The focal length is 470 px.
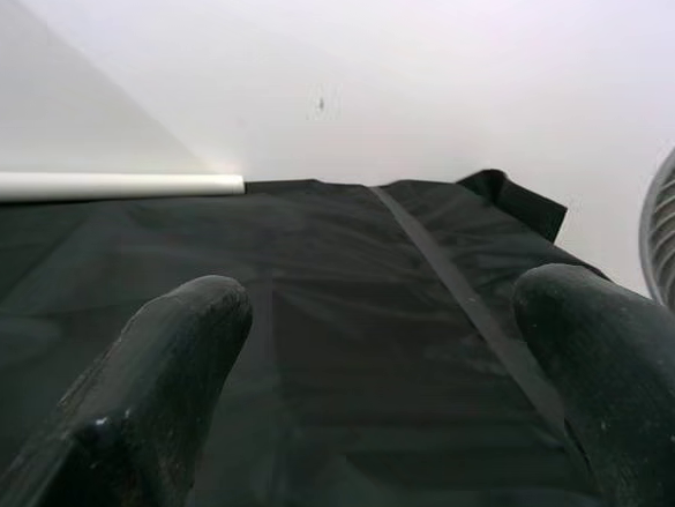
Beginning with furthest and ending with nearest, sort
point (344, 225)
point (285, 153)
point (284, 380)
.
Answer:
point (285, 153) → point (344, 225) → point (284, 380)

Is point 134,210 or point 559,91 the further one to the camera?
point 559,91

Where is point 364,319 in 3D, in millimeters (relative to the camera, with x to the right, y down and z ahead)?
(18, 45, 319)

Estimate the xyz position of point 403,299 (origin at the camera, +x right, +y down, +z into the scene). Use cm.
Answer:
(4.9, 3.4, 34.7)

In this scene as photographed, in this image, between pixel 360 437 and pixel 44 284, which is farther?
pixel 44 284

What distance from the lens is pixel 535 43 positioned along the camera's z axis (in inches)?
23.67

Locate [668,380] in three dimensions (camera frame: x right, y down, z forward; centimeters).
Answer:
(4.4, 1.7, 6.2)

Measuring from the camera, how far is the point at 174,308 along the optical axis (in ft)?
0.257

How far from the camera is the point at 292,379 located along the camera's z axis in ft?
0.847

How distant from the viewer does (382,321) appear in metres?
0.317

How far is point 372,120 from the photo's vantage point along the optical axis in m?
0.616

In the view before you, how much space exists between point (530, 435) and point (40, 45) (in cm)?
61.7

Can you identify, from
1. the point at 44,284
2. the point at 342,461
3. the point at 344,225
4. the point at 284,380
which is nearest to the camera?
the point at 342,461

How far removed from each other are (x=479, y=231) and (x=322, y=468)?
34.4cm

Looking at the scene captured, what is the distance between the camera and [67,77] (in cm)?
54.3

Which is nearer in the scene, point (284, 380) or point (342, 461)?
point (342, 461)

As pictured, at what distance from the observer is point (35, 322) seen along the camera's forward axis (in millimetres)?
306

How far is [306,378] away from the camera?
10.22 inches

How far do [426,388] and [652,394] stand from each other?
0.201 meters

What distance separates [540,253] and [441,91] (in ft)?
0.939

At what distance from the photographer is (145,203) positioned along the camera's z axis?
54.5cm

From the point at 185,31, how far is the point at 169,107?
0.302 feet

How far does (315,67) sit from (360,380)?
0.444 metres
